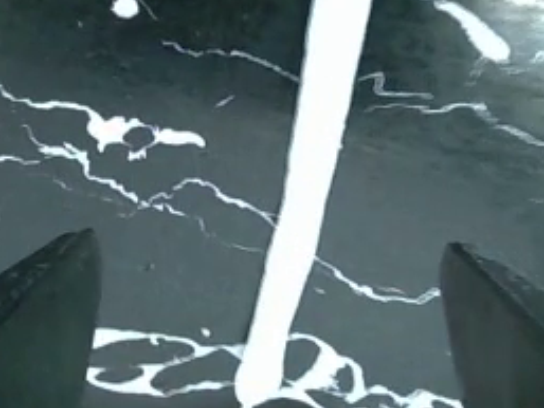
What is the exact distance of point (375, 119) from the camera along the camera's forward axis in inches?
7.10

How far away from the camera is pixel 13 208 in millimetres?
203

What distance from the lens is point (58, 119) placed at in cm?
18.7

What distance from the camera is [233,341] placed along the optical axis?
22.3 centimetres

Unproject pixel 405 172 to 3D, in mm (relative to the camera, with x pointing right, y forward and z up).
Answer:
(30, 188, 7)

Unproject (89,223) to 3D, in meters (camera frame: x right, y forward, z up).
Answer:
(-0.044, 0.203, -0.004)

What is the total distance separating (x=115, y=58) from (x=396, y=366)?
11.1 cm

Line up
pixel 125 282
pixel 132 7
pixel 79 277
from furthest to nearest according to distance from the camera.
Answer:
1. pixel 125 282
2. pixel 132 7
3. pixel 79 277

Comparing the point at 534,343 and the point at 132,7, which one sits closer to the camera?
the point at 534,343

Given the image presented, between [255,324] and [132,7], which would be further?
[255,324]

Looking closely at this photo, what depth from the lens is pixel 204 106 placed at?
18.2 centimetres

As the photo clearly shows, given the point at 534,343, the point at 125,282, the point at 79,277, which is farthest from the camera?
the point at 125,282

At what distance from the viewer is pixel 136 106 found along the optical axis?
18.3 centimetres

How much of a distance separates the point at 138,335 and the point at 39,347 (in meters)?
0.110

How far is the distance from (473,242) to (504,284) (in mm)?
82

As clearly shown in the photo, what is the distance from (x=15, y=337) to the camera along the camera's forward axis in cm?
10.5

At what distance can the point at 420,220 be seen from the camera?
196 mm

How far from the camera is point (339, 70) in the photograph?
17.4 centimetres

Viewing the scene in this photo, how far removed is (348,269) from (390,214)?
19mm

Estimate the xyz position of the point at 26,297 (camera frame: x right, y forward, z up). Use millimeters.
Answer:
(-32, 110, -12)

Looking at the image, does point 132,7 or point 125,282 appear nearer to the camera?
point 132,7

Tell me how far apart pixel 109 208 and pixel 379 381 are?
0.088 meters

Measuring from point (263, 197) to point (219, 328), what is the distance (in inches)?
1.75
